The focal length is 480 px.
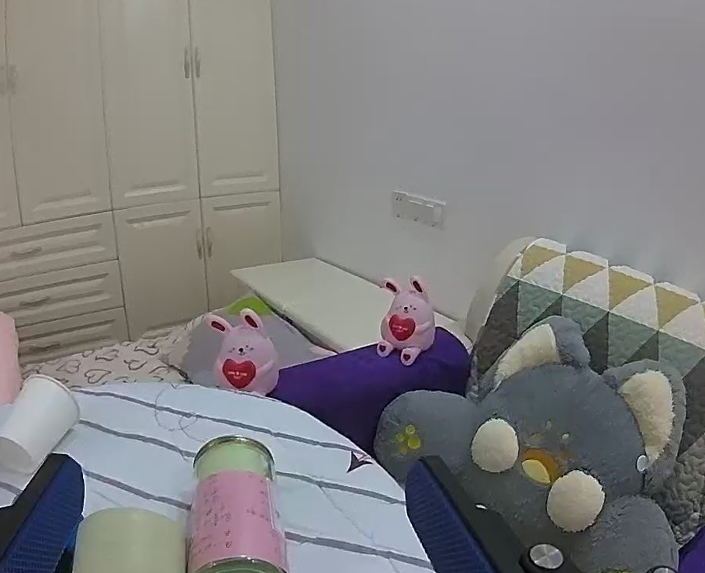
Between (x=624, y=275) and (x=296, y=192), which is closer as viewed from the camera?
(x=624, y=275)

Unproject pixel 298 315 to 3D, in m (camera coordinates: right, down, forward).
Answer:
(-0.163, 0.090, 1.457)

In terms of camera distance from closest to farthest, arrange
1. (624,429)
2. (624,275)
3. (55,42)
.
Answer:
(624,429), (624,275), (55,42)

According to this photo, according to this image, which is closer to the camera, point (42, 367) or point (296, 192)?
point (42, 367)

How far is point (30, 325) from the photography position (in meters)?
1.71

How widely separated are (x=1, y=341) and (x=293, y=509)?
1260 millimetres

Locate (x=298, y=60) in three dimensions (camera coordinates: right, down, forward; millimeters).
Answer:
(-183, -966, 1874)

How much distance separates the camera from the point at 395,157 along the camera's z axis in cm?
152.9

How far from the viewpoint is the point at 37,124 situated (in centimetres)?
154.7

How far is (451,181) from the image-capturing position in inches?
52.90

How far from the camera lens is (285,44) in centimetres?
192.8

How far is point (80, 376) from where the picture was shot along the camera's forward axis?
1351mm

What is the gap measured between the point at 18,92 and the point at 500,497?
2068 millimetres

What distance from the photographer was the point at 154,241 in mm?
1967

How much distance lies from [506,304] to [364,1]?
1.15 meters

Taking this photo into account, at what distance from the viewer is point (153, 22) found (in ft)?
5.59

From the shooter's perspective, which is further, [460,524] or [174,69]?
[174,69]

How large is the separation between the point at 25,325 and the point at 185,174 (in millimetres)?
972

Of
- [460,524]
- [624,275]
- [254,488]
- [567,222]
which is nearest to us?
[460,524]

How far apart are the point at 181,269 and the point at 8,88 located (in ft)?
3.73

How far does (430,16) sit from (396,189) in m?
0.58

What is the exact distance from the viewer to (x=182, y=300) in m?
2.11

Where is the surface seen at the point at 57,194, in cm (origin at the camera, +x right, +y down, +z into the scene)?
(-118.1, -41.2, 166.7)
